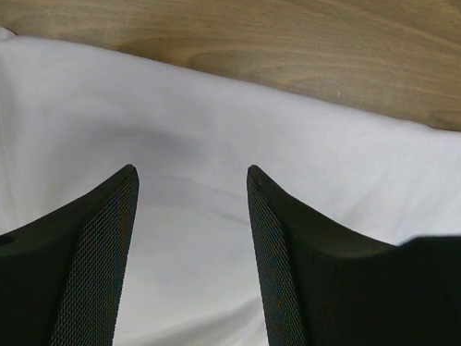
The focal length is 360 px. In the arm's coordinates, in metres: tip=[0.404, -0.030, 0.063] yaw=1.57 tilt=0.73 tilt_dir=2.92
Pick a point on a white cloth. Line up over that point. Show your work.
White cloth: pixel (21, 123)
Where the gripper would land: (177, 149)
Gap right in the image ≈ -0.077 m
Gap up in the image ≈ 0.017 m
Image right, in the arm's axes = (cos(yaw), sin(yaw)) = (cos(1.57), sin(1.57)) = (0.001, 1.000)
Image up, in the arm's axes = (-sin(yaw), cos(yaw)) = (-1.000, 0.001)
Move = gap right * image right + gap up * image up = -0.077 * (0.001, 1.000) + 0.017 * (-1.000, 0.001) = (-0.017, -0.077) m
Target = tip + move = (0.404, -0.030) + (-0.017, -0.077) = (0.387, -0.107) m
Distance to move = sqrt((-0.017)^2 + (-0.077)^2) = 0.079 m
Already lined up (within 0.02 m)? 0.079 >= 0.02, so no
